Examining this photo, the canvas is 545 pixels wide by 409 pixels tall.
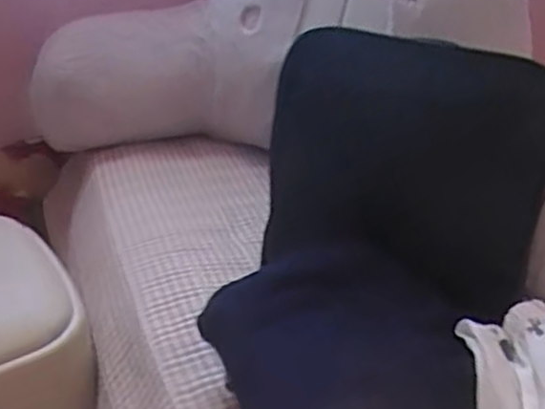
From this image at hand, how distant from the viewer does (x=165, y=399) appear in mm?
661

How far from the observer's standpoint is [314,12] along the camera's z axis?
3.085ft

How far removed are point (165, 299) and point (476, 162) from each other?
0.348 m

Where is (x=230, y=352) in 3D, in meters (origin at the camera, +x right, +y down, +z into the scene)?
(-0.034, 0.120, 0.608)

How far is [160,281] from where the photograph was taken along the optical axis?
2.716 feet

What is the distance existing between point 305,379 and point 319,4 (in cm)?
51.6

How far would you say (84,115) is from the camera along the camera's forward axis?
1389 millimetres

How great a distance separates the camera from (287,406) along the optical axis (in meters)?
0.590

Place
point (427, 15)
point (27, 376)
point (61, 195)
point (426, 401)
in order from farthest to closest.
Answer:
point (61, 195) > point (427, 15) > point (27, 376) > point (426, 401)

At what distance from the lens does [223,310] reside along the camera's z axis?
62.7 centimetres

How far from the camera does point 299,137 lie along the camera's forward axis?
0.732 meters

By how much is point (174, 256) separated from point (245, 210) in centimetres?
15.1

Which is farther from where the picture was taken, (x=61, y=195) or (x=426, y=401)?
(x=61, y=195)

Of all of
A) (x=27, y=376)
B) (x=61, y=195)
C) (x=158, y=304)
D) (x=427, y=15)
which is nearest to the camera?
(x=27, y=376)

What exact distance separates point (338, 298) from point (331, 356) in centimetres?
5.1

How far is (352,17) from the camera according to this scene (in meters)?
0.898

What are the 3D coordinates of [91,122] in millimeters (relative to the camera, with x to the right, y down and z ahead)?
(-341, -153, 1414)

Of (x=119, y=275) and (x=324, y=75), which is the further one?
(x=119, y=275)

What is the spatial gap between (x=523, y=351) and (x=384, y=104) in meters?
0.274

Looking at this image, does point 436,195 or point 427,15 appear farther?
point 427,15

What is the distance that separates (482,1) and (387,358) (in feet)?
1.577

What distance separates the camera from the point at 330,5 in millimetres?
923

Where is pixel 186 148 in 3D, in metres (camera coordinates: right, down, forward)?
(-0.144, -0.094, 1.256)
